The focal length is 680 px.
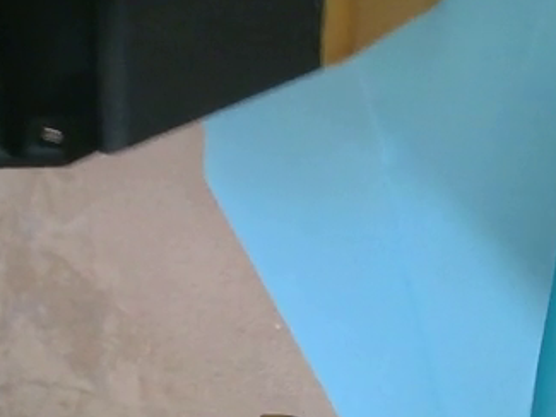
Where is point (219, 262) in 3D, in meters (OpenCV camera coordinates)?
(-0.016, 0.015, 0.184)

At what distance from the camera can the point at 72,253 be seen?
23.2 centimetres

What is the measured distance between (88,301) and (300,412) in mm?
93

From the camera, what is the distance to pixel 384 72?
14.1 cm

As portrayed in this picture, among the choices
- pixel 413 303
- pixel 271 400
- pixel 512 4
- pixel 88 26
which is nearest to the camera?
pixel 88 26

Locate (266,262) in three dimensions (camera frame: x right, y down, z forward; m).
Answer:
(-0.003, 0.014, 0.172)

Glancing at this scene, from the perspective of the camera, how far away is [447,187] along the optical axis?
0.14 meters

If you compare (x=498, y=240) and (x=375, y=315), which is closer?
(x=498, y=240)

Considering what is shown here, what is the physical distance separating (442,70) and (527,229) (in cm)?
3.4

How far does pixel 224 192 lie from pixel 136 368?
7.7cm

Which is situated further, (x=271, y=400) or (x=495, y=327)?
(x=271, y=400)

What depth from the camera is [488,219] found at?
0.13m

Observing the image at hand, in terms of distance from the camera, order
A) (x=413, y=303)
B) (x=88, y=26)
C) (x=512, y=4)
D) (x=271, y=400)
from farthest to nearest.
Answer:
(x=271, y=400) > (x=413, y=303) > (x=512, y=4) > (x=88, y=26)

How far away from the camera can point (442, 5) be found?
13.0 centimetres

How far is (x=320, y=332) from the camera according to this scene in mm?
164

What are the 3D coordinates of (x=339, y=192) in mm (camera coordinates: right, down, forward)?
(14, -4, 154)

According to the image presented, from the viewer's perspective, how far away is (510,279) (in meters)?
0.13

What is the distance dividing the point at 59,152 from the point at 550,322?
93 mm

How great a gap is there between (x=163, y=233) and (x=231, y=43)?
0.359 ft

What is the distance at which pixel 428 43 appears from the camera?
134 mm

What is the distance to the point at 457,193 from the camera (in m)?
0.14

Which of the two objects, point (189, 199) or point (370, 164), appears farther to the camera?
point (189, 199)
